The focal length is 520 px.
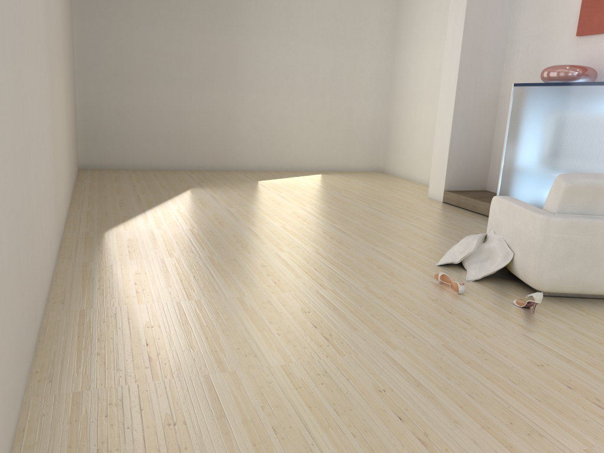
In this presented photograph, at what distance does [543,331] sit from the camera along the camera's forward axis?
3.03 m

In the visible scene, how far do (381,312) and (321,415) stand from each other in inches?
46.7

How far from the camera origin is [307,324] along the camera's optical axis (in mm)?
2929

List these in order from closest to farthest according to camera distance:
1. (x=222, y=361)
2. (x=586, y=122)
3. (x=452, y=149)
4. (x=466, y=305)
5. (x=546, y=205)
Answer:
(x=222, y=361) → (x=466, y=305) → (x=546, y=205) → (x=586, y=122) → (x=452, y=149)

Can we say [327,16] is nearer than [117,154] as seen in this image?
No

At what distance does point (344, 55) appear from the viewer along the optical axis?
9305 mm

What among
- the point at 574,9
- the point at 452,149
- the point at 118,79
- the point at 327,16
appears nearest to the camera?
the point at 574,9

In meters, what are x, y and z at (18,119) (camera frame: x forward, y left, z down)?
(2.17, 1.17, -0.44)

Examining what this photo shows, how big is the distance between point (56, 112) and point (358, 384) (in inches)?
130

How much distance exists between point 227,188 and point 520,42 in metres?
4.26

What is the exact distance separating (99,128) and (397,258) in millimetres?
5781

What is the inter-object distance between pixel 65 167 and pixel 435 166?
4.70 metres

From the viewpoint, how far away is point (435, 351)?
2.70 metres

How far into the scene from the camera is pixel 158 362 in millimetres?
2419

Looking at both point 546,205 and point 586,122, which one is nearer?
point 546,205

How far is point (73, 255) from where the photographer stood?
392cm

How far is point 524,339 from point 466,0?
16.7 feet

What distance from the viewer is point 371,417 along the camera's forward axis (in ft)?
6.84

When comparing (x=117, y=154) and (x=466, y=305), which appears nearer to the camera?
(x=466, y=305)

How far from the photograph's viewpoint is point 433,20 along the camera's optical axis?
8.39 meters

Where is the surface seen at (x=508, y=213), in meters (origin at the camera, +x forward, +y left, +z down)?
(3.93, -1.55, -0.10)

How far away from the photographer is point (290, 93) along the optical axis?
9122 millimetres

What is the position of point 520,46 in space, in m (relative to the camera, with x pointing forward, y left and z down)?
(6.67, -2.79, -2.30)
